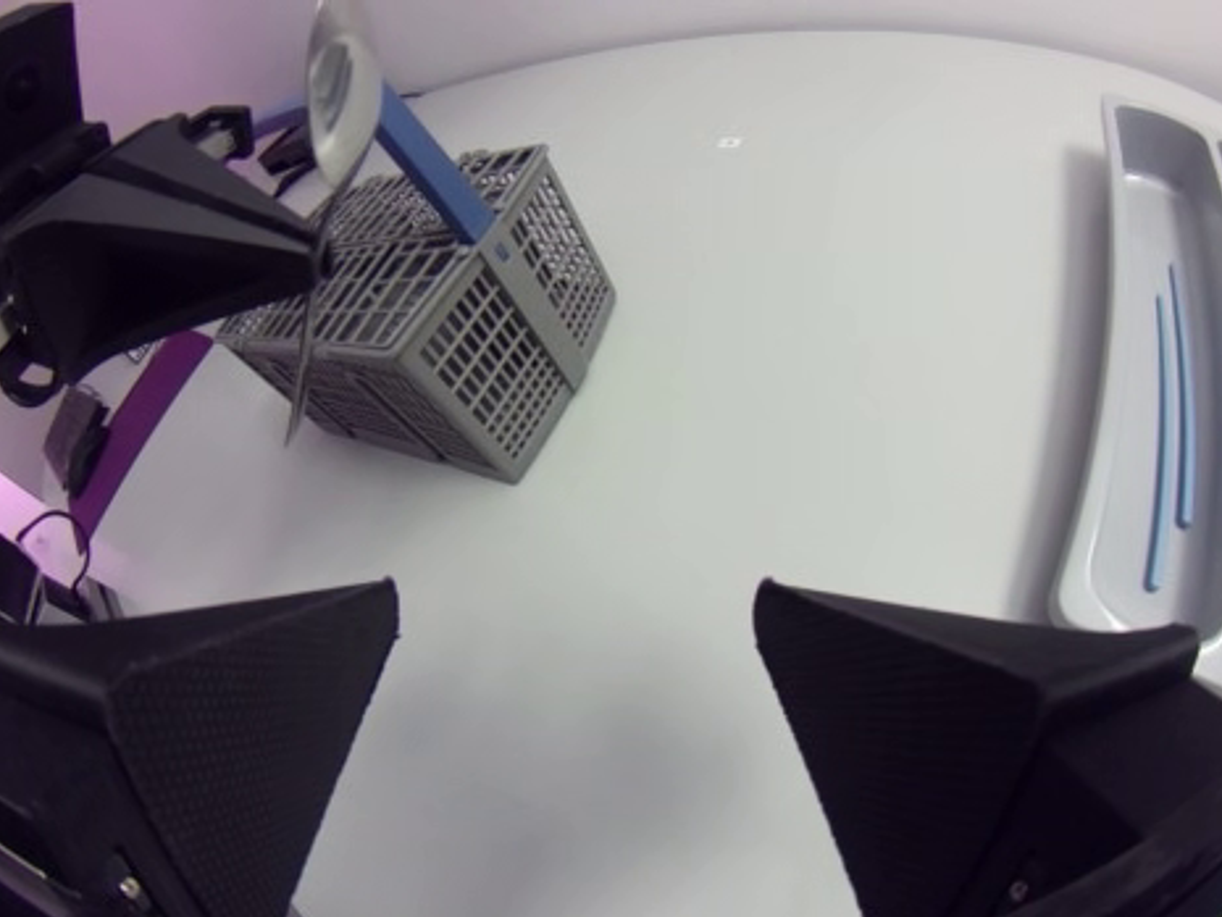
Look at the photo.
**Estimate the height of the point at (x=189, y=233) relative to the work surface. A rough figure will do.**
0.22 m

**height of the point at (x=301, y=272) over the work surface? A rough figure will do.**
0.20 m

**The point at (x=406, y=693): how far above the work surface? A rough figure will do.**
0.00 m

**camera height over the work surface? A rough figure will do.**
0.24 m

